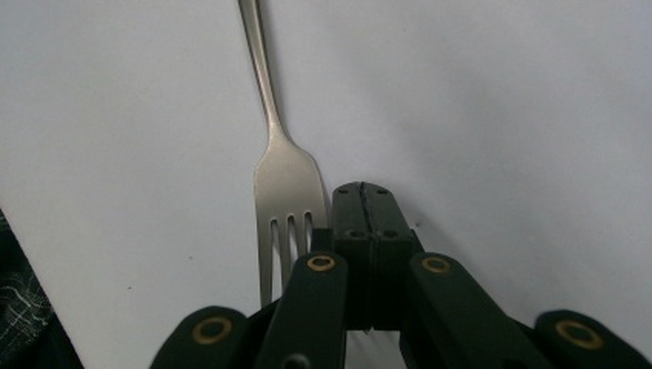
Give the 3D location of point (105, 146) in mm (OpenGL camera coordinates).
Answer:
(-82, 14, -124)

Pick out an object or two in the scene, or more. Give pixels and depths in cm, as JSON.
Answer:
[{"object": "fork", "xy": [286, 185], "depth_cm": 9.6}]

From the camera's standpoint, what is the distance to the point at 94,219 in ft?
0.397

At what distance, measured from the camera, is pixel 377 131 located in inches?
4.40

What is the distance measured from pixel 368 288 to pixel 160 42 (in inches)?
4.61

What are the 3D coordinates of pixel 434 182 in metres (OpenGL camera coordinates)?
(0.035, 0.001, -0.108)

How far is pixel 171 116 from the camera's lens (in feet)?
0.400

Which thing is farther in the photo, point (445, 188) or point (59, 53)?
point (59, 53)

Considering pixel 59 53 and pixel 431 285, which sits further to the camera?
pixel 59 53

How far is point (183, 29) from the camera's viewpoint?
125 millimetres

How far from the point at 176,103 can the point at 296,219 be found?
67 millimetres

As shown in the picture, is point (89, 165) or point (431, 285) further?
point (89, 165)

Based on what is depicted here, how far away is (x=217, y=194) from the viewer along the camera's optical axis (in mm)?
116

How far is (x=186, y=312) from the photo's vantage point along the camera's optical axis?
0.372ft

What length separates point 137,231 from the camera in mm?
119

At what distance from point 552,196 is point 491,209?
1.9 centimetres

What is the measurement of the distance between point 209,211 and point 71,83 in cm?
7.7

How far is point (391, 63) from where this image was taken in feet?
0.375
